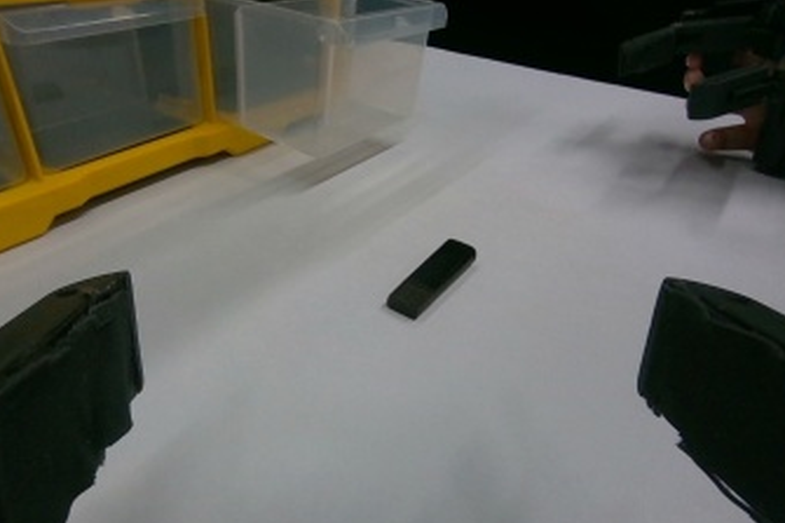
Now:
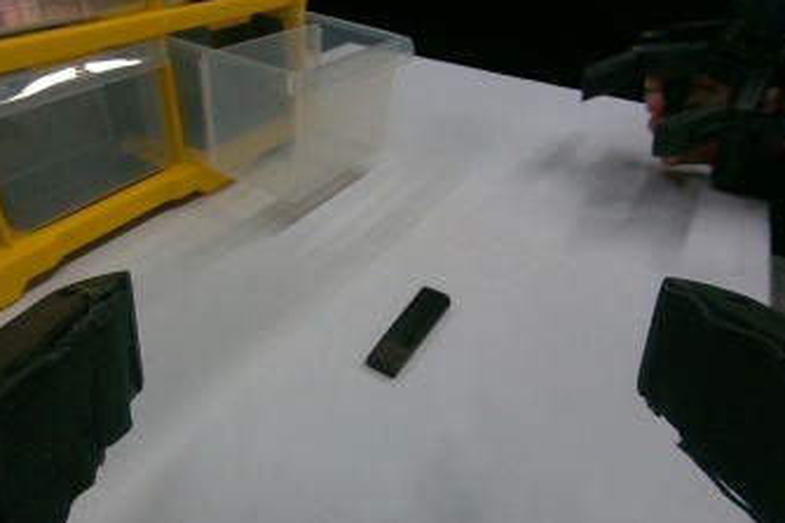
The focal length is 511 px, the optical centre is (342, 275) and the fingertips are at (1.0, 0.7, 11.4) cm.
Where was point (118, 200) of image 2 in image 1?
[148, 149]
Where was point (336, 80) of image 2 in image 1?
[369, 33]
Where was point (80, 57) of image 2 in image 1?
out of view
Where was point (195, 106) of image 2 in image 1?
[229, 68]
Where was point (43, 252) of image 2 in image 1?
[73, 187]
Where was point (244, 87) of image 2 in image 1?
[279, 48]
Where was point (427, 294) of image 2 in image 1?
[452, 246]
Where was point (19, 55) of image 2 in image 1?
out of view
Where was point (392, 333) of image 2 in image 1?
[415, 277]
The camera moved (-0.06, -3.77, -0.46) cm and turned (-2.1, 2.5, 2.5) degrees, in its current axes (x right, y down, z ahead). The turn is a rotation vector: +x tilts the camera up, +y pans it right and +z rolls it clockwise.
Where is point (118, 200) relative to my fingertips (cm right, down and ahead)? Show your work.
In image 1: (148, 149)
Lens distortion: small
With the camera's turn undone = (148, 149) rotated by (2.1, -2.5, -2.5) degrees = (114, 136)
Parallax in y = 136 - 200 = -64 px
Pixels from centre = 136 - 275 = -139 px
Depth = (focal length × move down - pixels from centre × move ahead) / parallax = (511 × (-3.77) - (-139) × (-0.46)) / (-64) = (-1926.47 - 63.94) / (-64) = -1990.41 / (-64) = 31.1 cm
Right of the camera = (x - centre x) × depth / focal length = (118 - 342) × 31.1 / 511 = -13.6 cm
Down from the camera = (y - centre y) × depth / focal length = (200 - 275) × 31.1 / 511 = -4.6 cm
From the fingertips = (right, down, depth) - fingertips = (-13.6, -4.6, 31.1) - (1.0, 0.7, 11.4) = (-14.6, -5.3, 19.7) cm
Would the fingertips close on that exact spot? no
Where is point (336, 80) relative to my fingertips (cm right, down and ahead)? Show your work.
In image 1: (369, 33)
Lens distortion: small
With the camera's turn undone = (369, 33) rotated by (2.1, -2.5, -2.5) degrees = (336, 9)
Parallax in y = 9 - 80 = -71 px
Pixels from centre = 9 - 275 = -266 px
Depth = (focal length × move down - pixels from centre × move ahead) / parallax = (511 × (-3.77) - (-266) × (-0.46)) / (-71) = (-1926.47 - 122.36) / (-71) = -2048.83 / (-71) = 28.9 cm
Right of the camera = (x - centre x) × depth / focal length = (336 - 342) × 28.9 / 511 = -0.3 cm
Down from the camera = (y - centre y) × depth / focal length = (80 - 275) × 28.9 / 511 = -11.0 cm
From the fingertips = (right, down, depth) - fingertips = (-0.3, -11.0, 28.9) - (1.0, 0.7, 11.4) = (-1.3, -11.7, 17.5) cm
Would the fingertips close on that exact spot? no
